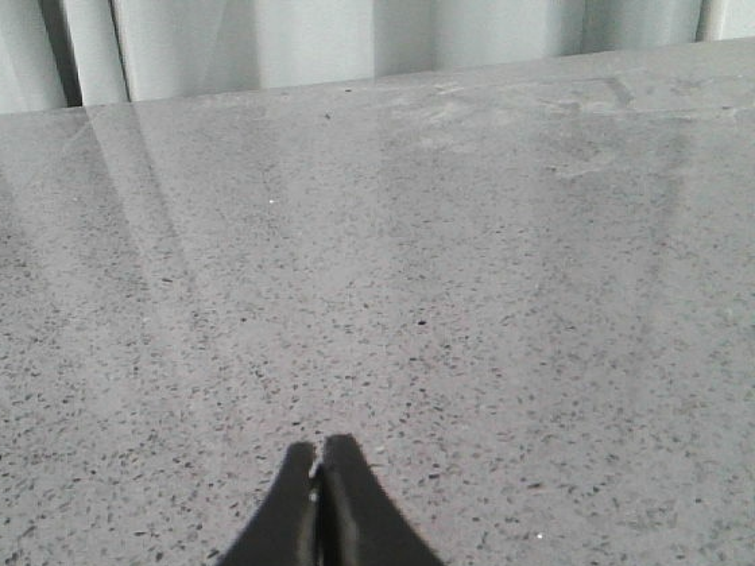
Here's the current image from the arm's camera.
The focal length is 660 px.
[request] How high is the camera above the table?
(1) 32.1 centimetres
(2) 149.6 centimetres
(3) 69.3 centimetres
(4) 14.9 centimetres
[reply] (4)
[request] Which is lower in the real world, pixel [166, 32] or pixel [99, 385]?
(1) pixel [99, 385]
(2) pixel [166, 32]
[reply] (1)
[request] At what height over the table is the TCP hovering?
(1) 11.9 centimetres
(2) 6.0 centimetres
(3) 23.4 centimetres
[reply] (2)
